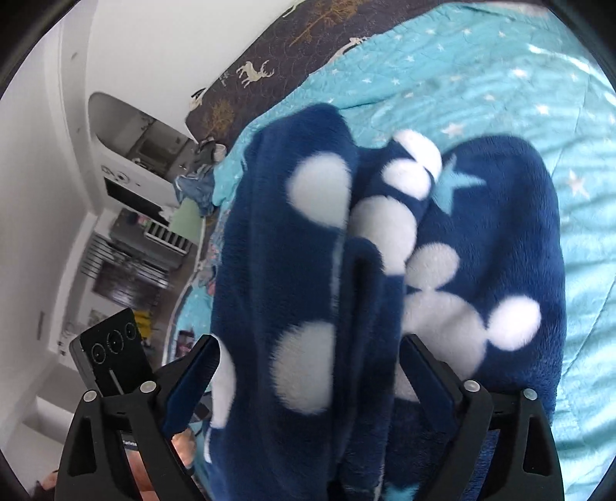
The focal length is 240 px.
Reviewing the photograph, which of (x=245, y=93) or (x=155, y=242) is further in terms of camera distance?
(x=155, y=242)

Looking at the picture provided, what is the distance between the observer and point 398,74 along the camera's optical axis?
1.307 feet

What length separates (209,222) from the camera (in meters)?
1.216

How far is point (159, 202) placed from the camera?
264.6cm

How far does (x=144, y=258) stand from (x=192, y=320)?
379.0 cm

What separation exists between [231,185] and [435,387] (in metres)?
1.089

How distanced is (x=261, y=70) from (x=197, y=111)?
1.852ft

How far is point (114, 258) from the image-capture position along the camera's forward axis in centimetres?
344.5

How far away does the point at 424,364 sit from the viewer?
93 mm

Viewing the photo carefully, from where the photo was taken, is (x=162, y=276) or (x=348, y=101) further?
(x=162, y=276)

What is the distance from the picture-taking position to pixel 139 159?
7.493ft

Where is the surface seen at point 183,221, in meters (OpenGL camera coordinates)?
(-0.746, 0.288, -1.243)

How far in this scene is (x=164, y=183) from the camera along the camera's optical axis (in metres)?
2.313

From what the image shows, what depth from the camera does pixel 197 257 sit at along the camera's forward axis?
4.044ft

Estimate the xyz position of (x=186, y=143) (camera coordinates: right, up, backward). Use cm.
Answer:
(-178.7, 184.0, -277.5)

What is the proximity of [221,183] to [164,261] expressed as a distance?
3.302 metres

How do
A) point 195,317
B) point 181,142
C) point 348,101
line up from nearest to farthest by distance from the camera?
point 348,101 → point 195,317 → point 181,142
